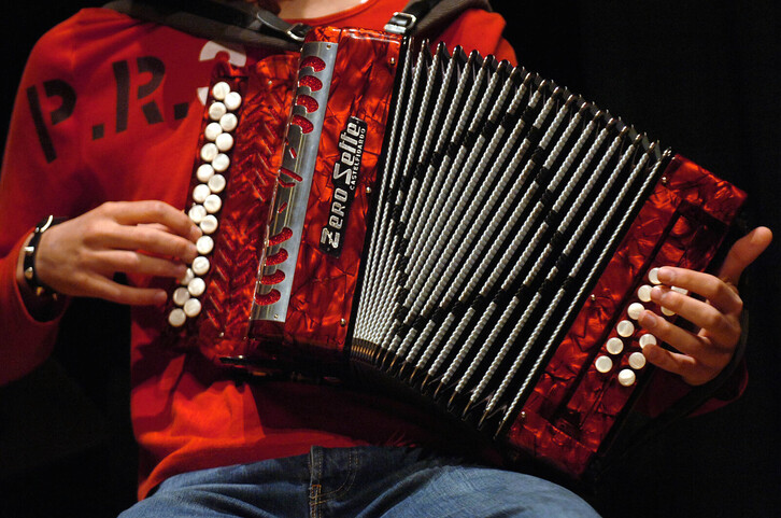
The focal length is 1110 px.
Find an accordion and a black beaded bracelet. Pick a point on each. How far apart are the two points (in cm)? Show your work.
Accordion: at (468, 239), depth ≈ 93.5 cm
Black beaded bracelet: at (31, 259), depth ≈ 100.0 cm
Gap across the image ≈ 39.1 cm
Depth gap = 100.0 − 93.5 = 6.5 cm
Distance = √(gap across the image² + depth gap²) = √(39.1² + 6.5²) = 39.6 cm
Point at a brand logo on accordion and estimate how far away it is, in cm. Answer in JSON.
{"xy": [343, 185], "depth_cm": 93.4}
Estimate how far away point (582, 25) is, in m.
1.317
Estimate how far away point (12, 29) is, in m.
1.297
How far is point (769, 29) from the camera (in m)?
1.178
